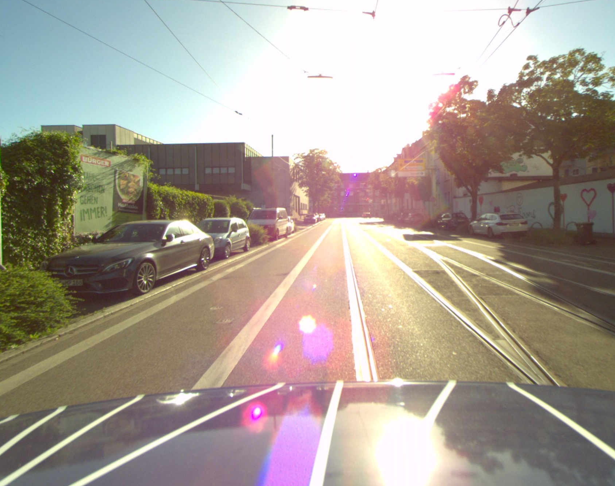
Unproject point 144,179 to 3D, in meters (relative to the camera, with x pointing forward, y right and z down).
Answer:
(13.53, -6.27, -2.52)

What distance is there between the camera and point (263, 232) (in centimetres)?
1738

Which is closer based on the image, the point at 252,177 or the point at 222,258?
the point at 222,258

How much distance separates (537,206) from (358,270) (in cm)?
1635

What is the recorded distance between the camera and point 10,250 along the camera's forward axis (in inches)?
332

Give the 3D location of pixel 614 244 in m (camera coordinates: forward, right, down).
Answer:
(12.73, 12.90, 0.06)

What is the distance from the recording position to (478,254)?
1175 cm

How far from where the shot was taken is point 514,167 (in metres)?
33.4

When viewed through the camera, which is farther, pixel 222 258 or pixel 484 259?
pixel 222 258

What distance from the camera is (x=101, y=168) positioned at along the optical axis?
11.2 m

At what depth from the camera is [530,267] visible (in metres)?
8.92

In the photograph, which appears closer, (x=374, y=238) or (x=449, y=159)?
(x=374, y=238)

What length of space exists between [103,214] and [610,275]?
14748 millimetres

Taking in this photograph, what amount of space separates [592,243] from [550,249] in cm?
143

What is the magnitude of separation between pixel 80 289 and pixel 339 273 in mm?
5507

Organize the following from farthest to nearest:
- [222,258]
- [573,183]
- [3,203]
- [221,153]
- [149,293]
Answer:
[221,153]
[573,183]
[222,258]
[3,203]
[149,293]

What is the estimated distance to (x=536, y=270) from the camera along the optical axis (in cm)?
849

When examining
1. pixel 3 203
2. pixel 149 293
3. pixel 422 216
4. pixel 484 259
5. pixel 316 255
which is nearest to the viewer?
pixel 149 293

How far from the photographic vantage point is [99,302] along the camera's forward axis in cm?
630

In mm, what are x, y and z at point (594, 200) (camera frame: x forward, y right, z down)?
(14549, 13830, -2013)

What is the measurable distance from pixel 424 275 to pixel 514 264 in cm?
342

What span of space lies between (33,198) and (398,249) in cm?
1176

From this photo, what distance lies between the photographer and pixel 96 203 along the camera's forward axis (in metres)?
11.1
